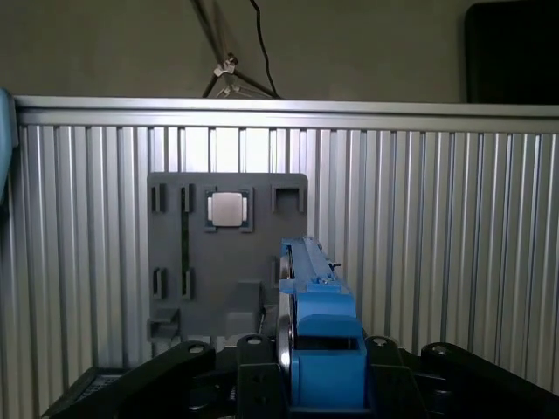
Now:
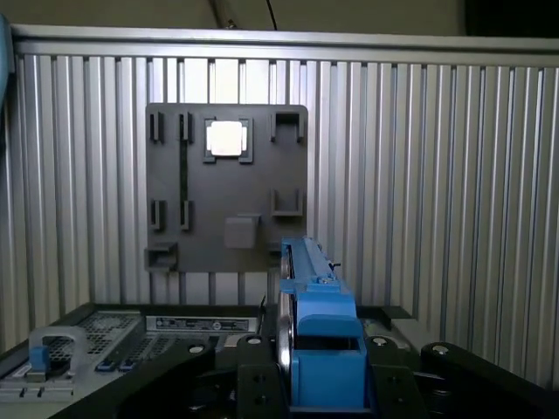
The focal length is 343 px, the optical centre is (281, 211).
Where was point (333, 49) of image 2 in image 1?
[332, 116]
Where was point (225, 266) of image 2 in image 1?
[227, 331]
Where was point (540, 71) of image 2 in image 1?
[537, 136]
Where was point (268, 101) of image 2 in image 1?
[268, 170]
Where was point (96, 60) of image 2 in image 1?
[98, 130]
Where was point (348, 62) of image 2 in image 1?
[347, 130]
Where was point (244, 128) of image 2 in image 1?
[245, 199]
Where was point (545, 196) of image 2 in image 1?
[542, 259]
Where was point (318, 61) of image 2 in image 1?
[318, 129]
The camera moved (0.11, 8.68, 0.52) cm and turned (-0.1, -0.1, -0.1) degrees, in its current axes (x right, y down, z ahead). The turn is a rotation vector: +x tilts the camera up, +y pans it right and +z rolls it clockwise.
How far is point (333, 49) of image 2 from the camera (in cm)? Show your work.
Same point in image 1: (332, 116)
Lens distortion: small
Without the rotation = (332, 116) rotated by (0.1, 0.1, 0.1) degrees = (333, 115)
Shift in y = 115 - 49 = 66 px
Pixels from centre = 115 - 211 = -96 px
Depth = (focal length * move down - pixels from centre * move ahead) / shift = (343 * 8.68 - (-96) * 0.52) / 66 = (2977.24 - (-49.92)) / 66 = 3027.16 / 66 = 45.9 cm
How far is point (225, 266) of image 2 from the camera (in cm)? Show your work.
Same point in image 1: (227, 331)
Lens distortion: small
Without the rotation = (227, 331) rotated by (0.1, 0.1, 0.1) degrees = (227, 330)
Shift in y = 330 - 266 = 64 px
Pixels from centre = 330 - 211 = 119 px
Depth = (focal length * move down - pixels from centre * move ahead) / shift = (343 * 8.68 - 119 * 0.52) / 64 = (2977.24 - 61.88) / 64 = 2915.36 / 64 = 45.6 cm
